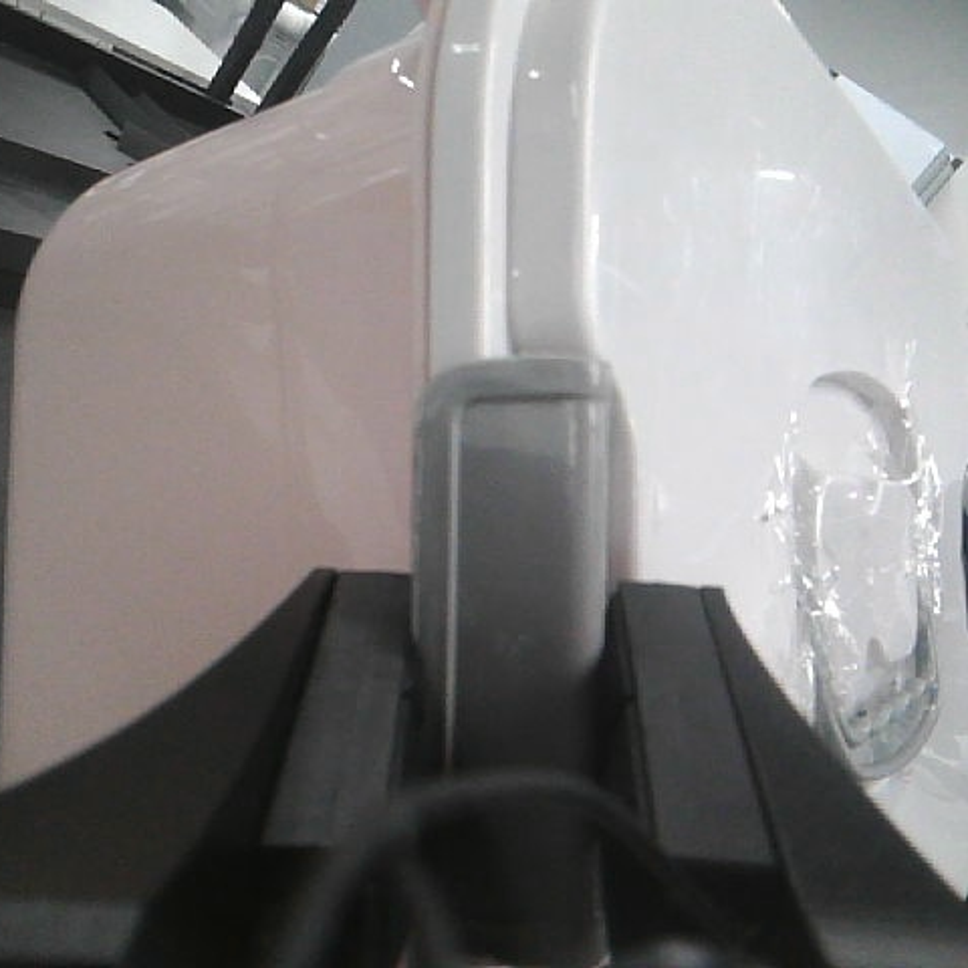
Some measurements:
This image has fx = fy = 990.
(1) Width of the grey plastic clip please.
Solution: The grey plastic clip has a width of 1.9 cm.
(2) Whats the length of the grey plastic clip
Solution: End to end, the grey plastic clip spans about 4.1 cm.
